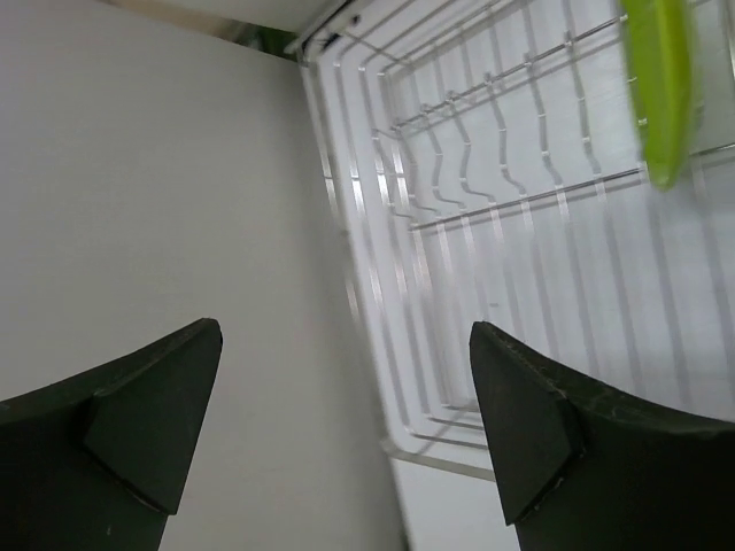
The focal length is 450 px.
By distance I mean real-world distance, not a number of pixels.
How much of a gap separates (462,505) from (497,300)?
0.819ft

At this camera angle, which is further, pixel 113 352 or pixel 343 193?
pixel 343 193

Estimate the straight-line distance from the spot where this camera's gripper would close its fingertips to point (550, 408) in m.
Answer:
0.078

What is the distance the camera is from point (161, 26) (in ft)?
1.650

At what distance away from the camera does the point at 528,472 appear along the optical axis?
0.096 meters

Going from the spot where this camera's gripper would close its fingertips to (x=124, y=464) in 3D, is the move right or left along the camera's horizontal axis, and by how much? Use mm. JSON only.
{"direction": "left", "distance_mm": 43}

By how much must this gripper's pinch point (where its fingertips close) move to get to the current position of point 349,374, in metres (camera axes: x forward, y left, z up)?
(0.473, 0.007, -0.114)

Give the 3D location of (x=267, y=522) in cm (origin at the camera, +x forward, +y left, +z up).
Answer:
(51.0, 10.5, -27.7)

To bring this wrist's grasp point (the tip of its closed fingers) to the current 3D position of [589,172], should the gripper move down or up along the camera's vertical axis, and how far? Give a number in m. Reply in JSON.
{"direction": "up", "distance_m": 0.104}

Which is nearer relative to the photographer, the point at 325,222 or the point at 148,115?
the point at 148,115

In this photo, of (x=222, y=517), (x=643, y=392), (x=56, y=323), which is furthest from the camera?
(x=222, y=517)

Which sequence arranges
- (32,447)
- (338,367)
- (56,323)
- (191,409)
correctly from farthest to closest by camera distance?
(338,367) → (56,323) → (191,409) → (32,447)

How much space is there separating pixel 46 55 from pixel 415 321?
456 mm

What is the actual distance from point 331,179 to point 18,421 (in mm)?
546

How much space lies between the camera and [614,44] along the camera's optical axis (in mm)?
339

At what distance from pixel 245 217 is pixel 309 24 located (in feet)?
0.883

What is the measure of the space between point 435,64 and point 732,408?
387 mm

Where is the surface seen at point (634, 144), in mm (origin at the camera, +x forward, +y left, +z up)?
(340, -210, 103)

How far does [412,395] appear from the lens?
1.782 ft

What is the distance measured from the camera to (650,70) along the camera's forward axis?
0.225 metres

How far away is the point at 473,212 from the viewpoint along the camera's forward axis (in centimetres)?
44.8

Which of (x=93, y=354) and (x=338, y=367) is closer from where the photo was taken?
(x=93, y=354)

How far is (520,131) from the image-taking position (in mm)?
401

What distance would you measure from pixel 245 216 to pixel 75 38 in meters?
0.240

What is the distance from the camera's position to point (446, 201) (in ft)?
1.537

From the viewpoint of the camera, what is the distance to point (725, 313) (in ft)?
1.037

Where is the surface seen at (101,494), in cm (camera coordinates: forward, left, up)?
(8.4, 4.9, -4.1)
